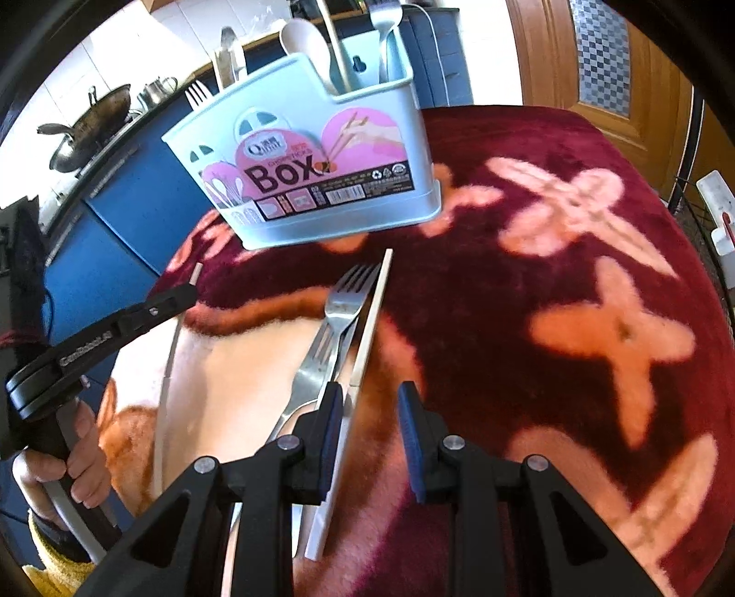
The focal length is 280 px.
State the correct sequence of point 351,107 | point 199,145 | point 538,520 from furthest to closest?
1. point 199,145
2. point 351,107
3. point 538,520

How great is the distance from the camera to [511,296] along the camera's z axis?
135 mm

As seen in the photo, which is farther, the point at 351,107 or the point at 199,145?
the point at 199,145

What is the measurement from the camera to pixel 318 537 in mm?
97

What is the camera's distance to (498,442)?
0.331 ft

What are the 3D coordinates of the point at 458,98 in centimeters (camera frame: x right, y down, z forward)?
(44.2, -108.6, 102.4)

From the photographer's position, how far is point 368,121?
0.445 feet

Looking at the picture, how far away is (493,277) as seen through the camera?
0.146 metres

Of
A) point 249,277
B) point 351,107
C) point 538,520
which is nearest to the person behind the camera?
point 538,520

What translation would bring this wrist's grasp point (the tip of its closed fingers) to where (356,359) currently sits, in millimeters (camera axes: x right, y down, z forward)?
(-7, -16, 10)

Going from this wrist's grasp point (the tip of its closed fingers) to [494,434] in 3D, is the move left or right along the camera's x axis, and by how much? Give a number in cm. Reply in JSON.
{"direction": "right", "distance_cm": 5.2}

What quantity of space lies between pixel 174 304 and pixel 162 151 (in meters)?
0.579

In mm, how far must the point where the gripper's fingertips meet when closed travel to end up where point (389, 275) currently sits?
75

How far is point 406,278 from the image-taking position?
16.4 cm

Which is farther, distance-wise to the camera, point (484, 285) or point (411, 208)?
point (411, 208)

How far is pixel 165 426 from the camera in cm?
15.9

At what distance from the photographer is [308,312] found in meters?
0.171

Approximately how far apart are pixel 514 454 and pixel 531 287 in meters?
0.087

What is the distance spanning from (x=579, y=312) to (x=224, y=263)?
0.939 ft

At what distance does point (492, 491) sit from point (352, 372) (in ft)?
0.297

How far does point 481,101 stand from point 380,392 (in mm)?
1655

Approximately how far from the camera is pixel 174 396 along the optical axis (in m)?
0.171

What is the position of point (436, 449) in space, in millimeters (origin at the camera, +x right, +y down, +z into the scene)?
(21, 40, 78)

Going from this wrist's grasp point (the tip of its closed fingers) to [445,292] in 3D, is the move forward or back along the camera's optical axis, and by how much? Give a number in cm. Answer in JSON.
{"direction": "forward", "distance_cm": 2.1}

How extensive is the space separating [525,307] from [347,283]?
10.1cm

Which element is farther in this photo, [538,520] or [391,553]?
[391,553]

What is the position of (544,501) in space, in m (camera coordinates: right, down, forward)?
(0.045, 0.047, 0.050)
